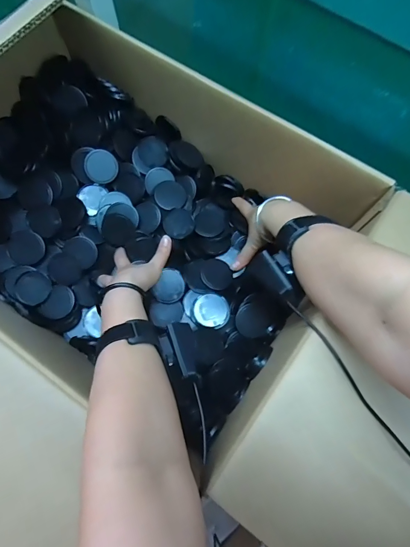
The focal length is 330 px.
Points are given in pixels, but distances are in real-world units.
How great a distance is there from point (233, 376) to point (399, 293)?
0.280 meters

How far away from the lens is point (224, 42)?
944 mm

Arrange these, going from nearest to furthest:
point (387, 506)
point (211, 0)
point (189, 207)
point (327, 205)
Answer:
1. point (387, 506)
2. point (327, 205)
3. point (189, 207)
4. point (211, 0)

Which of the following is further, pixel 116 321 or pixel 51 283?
pixel 51 283

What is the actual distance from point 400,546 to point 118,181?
546mm

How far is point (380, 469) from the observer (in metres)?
0.284

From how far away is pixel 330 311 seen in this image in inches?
11.46

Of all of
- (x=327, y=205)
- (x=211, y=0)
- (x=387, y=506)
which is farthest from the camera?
(x=211, y=0)

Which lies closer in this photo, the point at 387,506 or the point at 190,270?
the point at 387,506

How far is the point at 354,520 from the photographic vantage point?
27.6 cm

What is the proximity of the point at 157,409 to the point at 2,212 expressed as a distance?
41.4 cm

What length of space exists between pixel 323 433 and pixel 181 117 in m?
0.467

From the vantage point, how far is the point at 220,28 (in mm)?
926

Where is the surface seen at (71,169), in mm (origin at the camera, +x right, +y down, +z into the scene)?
(-210, -163, 512)

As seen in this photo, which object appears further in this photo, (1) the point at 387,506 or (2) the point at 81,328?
(2) the point at 81,328

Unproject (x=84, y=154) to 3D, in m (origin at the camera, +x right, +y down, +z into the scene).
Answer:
(-0.188, -0.186, 0.511)

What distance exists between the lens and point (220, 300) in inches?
18.76

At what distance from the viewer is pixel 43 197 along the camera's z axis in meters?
0.510

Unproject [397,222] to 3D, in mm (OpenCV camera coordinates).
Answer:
(224, -59, 380)

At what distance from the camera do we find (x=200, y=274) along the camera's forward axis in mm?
492

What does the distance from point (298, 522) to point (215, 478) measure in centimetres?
7.8

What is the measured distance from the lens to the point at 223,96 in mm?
431

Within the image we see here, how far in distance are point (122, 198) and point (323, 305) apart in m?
0.359
